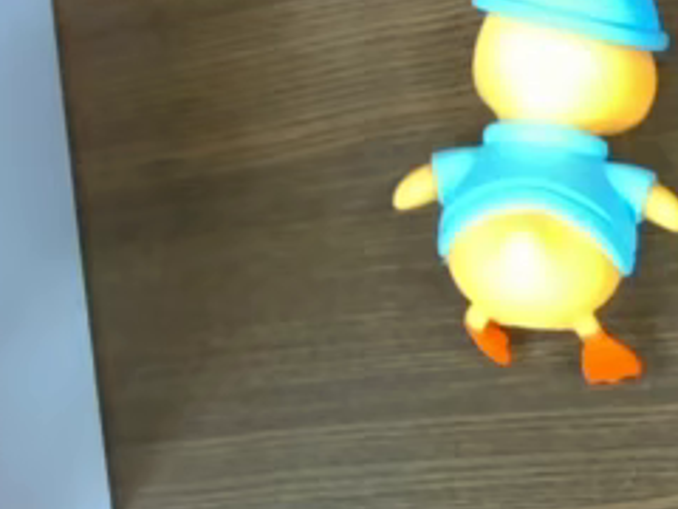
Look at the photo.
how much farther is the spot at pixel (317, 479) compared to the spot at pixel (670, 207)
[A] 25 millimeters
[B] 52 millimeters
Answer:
B
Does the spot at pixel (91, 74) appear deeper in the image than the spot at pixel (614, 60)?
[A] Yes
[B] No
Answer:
A
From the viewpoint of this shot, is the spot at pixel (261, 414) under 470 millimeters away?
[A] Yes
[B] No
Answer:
A
